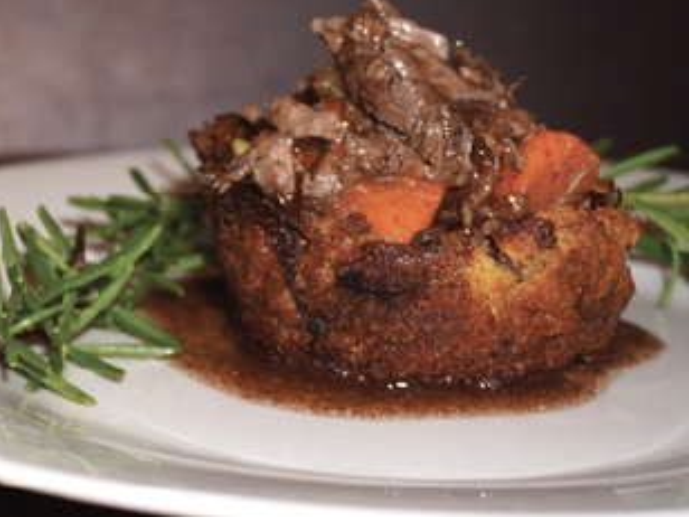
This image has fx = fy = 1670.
Need depth of the herb garnish at x=81, y=283 from the camera.
1) 30 centimeters
2) 20 centimeters
1
How much distance separates the camera from the shredded meat?
1) 8 centimeters
2) 15 centimeters
3) 4 centimeters
4) 29 centimeters
4
what is distance of the carrot piece at x=551, y=168 to the camera
1) 30 centimeters
2) 18 centimeters
1
I'm wondering how far point x=426, y=350 is from the shredded meat at x=390, y=119.
1) 2 centimeters
2) 4 centimeters
3) 1 centimeter
4) 3 centimeters
2
If I'm looking through this camera, how far away is the plated food portion?
1) 18 centimeters
2) 11 centimeters
3) 48 centimeters
4) 29 centimeters
4
The golden brown crust is how far from the camera?
1) 29 centimeters
2) 58 centimeters
3) 8 centimeters
4) 15 centimeters
1
Tell me the distance from the viewpoint to the brown gravy sauce.
1) 14 centimeters
2) 29 centimeters
3) 42 centimeters
4) 20 centimeters
2
